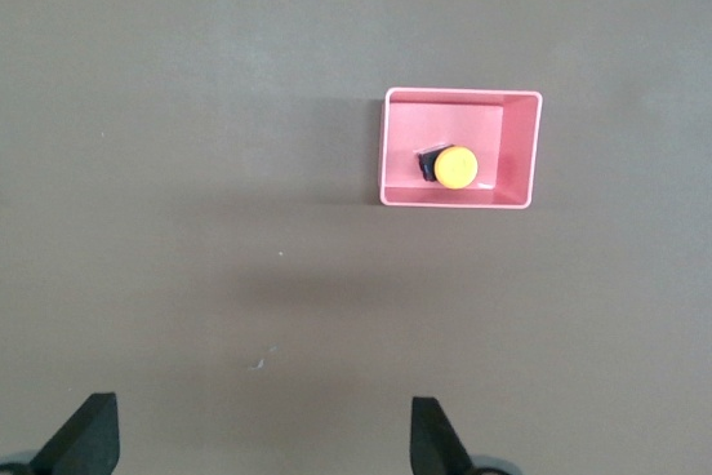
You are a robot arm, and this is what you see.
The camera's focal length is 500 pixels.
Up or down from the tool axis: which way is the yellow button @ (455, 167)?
up
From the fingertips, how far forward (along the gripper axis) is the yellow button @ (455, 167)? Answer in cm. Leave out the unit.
30
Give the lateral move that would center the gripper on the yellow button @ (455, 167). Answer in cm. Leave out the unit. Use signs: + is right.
+15
